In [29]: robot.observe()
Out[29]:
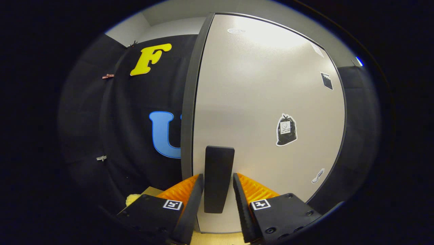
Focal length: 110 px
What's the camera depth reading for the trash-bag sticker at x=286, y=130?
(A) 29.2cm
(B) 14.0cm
(B) 14.0cm
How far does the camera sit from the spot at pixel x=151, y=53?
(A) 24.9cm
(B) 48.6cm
(B) 48.6cm
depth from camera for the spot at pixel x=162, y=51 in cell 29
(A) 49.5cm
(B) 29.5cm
(A) 49.5cm
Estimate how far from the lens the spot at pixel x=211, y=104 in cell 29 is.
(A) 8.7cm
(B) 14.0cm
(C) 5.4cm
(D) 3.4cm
(B) 14.0cm
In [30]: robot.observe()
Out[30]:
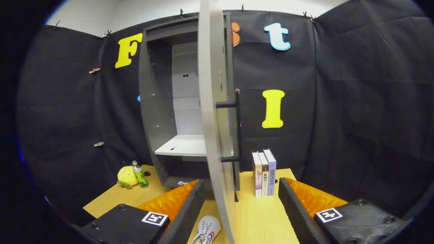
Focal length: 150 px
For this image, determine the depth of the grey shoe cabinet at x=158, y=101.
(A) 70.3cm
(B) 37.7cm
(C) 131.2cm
(A) 70.3cm
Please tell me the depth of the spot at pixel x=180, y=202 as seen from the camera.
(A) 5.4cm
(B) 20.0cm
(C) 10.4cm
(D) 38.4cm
(C) 10.4cm
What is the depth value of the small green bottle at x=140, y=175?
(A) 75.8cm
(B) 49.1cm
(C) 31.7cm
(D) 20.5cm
(A) 75.8cm
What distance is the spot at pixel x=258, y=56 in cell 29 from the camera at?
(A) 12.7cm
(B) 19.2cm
(A) 12.7cm
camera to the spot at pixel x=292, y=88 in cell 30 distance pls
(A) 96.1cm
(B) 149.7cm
(A) 96.1cm
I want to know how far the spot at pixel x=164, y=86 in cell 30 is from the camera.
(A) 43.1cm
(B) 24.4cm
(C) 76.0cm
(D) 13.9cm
(C) 76.0cm
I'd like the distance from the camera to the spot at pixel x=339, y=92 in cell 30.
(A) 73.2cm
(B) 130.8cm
(A) 73.2cm
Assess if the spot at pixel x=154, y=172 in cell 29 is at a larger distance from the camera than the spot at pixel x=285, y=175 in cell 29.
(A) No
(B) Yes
(B) Yes
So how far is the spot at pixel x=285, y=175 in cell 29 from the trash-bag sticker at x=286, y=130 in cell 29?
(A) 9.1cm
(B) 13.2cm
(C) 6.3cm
(A) 9.1cm
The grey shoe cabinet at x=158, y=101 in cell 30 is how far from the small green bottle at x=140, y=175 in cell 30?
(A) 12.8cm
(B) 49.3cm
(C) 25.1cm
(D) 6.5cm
(B) 49.3cm
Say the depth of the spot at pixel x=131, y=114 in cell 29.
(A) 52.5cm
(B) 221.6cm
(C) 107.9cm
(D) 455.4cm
(A) 52.5cm
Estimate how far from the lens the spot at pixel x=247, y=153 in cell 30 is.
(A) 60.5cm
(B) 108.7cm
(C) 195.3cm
(B) 108.7cm
